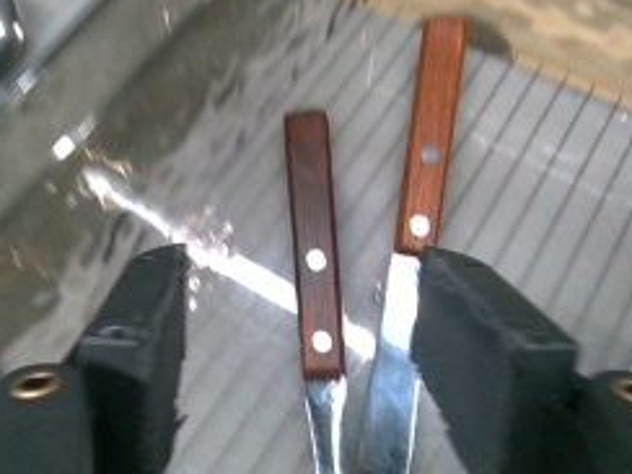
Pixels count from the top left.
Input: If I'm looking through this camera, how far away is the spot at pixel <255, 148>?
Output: The spot at pixel <255, 148> sits about 215 mm away.
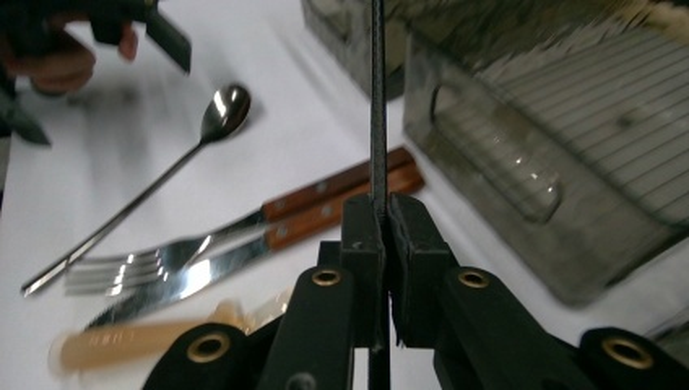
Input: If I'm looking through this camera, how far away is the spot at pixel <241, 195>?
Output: The spot at pixel <241, 195> sits about 226 mm away.
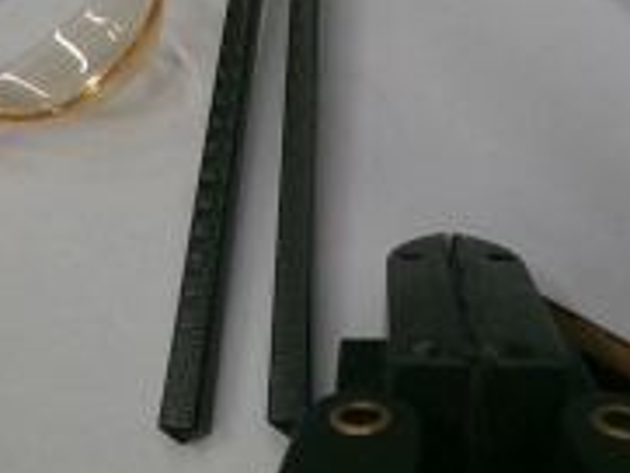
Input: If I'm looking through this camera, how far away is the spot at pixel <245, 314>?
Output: The spot at pixel <245, 314> sits about 120 mm away.
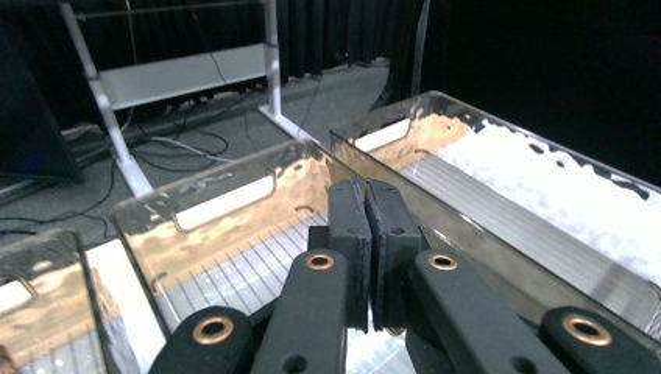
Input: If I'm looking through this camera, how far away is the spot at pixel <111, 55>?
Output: The spot at pixel <111, 55> sits about 1450 mm away.
